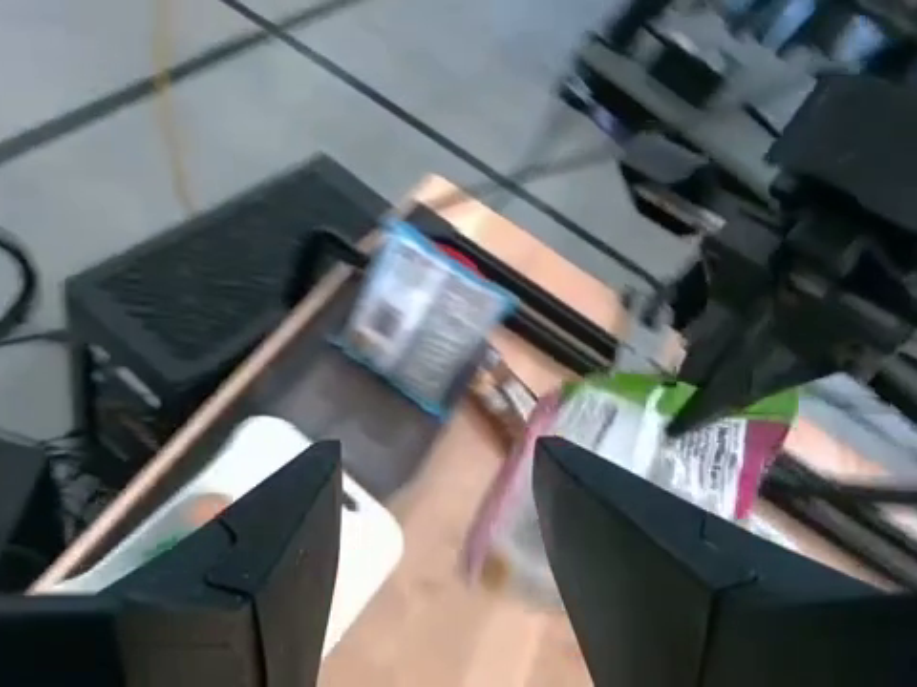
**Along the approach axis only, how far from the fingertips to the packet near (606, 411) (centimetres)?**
That'd be 13.4 centimetres.

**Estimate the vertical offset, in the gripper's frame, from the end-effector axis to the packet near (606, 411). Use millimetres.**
Move 55 millimetres down.

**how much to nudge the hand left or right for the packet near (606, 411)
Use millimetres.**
84 millimetres to the right, approximately.

